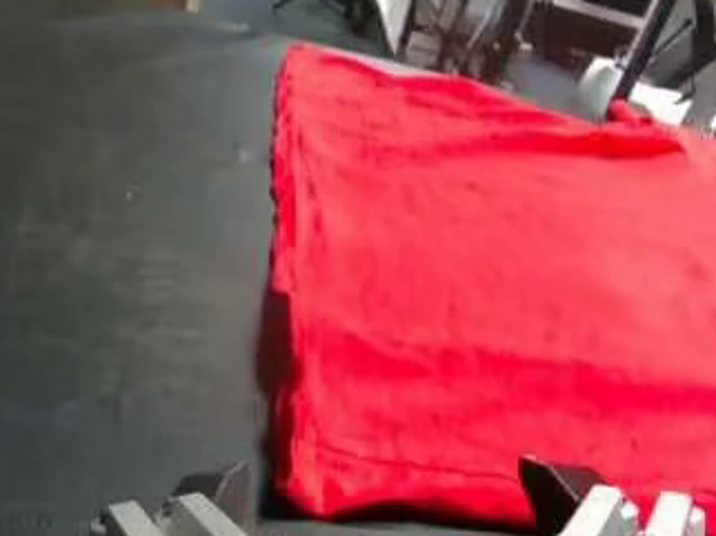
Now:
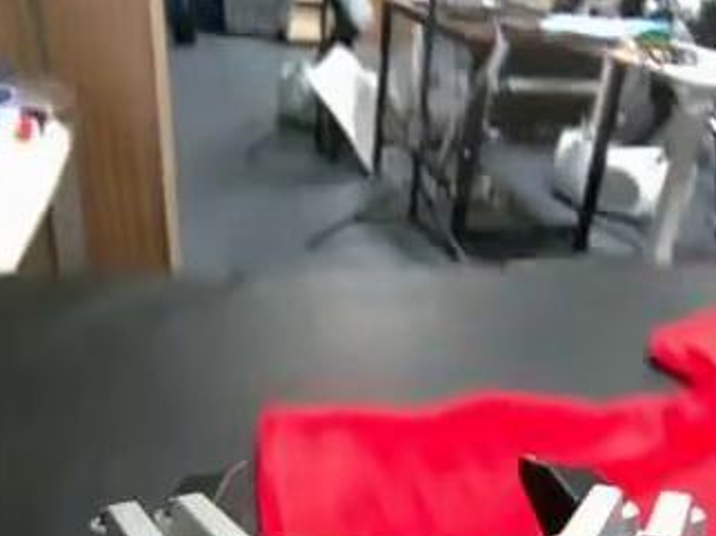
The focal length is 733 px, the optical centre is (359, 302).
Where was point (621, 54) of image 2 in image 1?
out of view
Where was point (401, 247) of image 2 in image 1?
hidden
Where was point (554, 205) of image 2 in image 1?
hidden
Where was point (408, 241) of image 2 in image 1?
hidden
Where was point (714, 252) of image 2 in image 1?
hidden
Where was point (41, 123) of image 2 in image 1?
out of view
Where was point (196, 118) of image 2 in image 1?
out of view
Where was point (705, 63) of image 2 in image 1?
out of view
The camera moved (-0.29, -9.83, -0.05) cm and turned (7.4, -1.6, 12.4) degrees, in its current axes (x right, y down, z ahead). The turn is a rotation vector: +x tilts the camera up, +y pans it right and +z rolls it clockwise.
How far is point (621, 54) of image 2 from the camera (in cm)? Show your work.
Same point in image 1: out of view, so can't triangulate
Depth by eye ≈ 175.1 cm
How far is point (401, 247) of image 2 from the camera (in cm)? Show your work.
Same point in image 1: hidden, so can't triangulate
Depth by eye ≈ 257.0 cm
